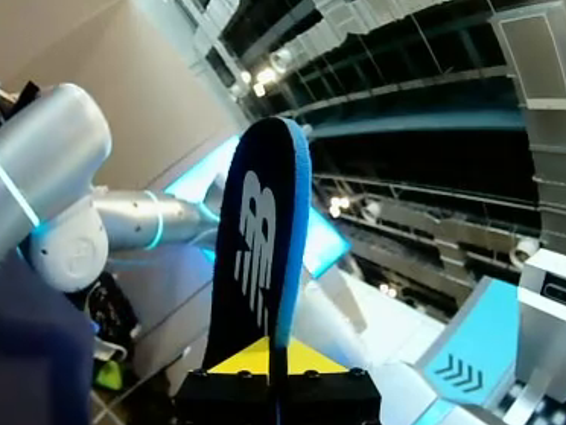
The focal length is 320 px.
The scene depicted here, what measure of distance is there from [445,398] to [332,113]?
6.457 meters

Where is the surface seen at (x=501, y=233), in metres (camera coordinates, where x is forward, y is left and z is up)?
(4.625, -3.758, -0.359)

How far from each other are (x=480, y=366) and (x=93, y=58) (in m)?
3.387

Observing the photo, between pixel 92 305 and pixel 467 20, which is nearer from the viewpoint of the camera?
pixel 92 305

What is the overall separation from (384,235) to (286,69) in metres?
4.365

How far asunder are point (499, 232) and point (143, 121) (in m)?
5.470

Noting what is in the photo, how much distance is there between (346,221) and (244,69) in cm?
446.7

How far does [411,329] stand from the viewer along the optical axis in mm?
2639

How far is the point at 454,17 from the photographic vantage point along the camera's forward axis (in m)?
3.178

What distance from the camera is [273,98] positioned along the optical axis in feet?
23.687

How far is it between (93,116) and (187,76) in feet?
7.150

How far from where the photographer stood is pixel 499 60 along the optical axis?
3.102 m

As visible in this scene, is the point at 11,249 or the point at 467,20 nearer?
the point at 11,249

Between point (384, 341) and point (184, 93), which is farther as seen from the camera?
point (384, 341)

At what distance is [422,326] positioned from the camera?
259.8cm

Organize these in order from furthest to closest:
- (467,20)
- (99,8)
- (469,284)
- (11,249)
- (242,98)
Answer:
(242,98)
(469,284)
(467,20)
(99,8)
(11,249)

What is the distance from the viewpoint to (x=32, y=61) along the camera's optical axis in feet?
5.526

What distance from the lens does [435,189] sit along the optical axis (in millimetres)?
5437

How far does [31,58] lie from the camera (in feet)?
5.500

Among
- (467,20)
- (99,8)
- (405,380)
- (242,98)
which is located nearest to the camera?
(405,380)

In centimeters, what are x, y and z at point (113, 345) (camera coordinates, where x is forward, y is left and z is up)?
(140.3, 87.9, -68.4)

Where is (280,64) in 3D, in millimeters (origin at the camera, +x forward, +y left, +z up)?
(5757, 42, 2843)

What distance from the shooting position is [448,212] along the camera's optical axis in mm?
5558
